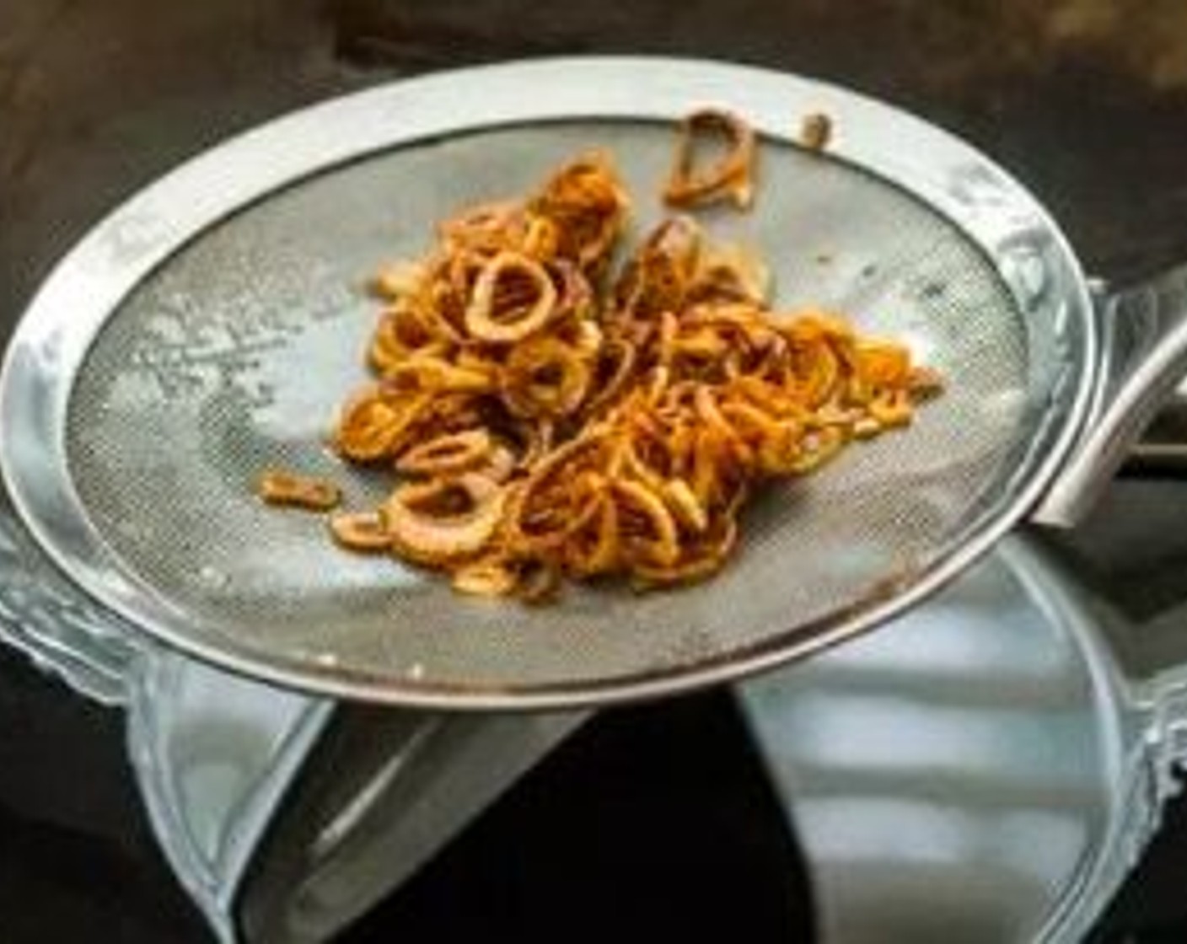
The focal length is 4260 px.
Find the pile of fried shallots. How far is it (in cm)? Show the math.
Position in the image: (596, 395)
Edges: (335, 429), (933, 372)
Apparent size = sqrt((933 - 335)**2 + (429 - 372)**2) = 601 px
Actual size ~ 9.8 cm
Distance = focal length * actual size / apparent size = 4260 * 9.8 / 601 = 69.5 cm
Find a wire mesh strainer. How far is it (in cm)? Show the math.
Position in the image: (291, 325)
Edges: (0, 433), (1088, 334)
Apparent size = sqrt((1088 - 0)**2 + (433 - 334)**2) = 1092 px
Actual size ~ 18.3 cm
Distance = focal length * actual size / apparent size = 4260 * 18.3 / 1092 = 71.4 cm
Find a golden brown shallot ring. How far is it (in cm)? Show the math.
Position in the image: (444, 517)
Edges: (389, 531), (502, 504)
Apparent size = sqrt((502 - 389)**2 + (531 - 504)**2) = 116 px
Actual size ~ 1.9 cm
Distance = focal length * actual size / apparent size = 4260 * 1.9 / 116 = 69.8 cm
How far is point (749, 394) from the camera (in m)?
0.687
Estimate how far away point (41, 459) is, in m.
0.698
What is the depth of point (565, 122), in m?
0.773
